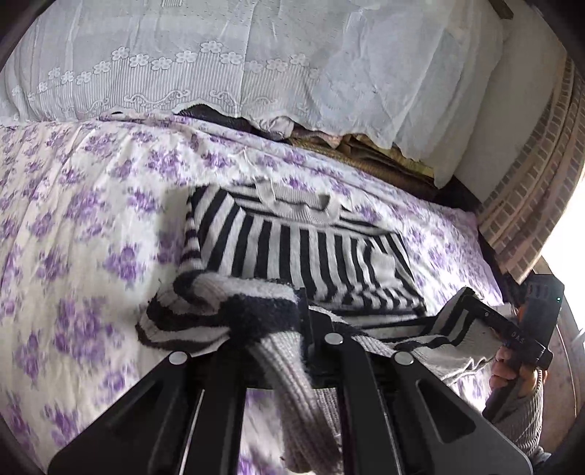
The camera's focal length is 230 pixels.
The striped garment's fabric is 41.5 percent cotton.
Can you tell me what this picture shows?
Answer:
A black gripper holds part of a black-and-white striped garment over a purple-flowered sheet, while a hand at the right holds another black device near the fabric.
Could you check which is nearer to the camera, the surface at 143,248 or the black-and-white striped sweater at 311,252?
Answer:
The surface at 143,248
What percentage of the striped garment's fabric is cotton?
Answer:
The striped garment's fabric is 41.5 percent cotton.
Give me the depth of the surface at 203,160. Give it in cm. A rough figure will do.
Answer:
36 cm
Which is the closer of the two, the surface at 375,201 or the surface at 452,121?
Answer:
The surface at 375,201
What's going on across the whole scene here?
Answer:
A striped black-and-white garment lies on a white sheet printed with purple flowers, and part of it is lifted by the dark gripper in the foreground. At the right, a hand holds a second black device close to the fabric. Behind them is white cloth with a lacy flower trim, with some dark and brownish fabric at its base.
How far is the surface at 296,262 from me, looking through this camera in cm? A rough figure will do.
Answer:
28 cm
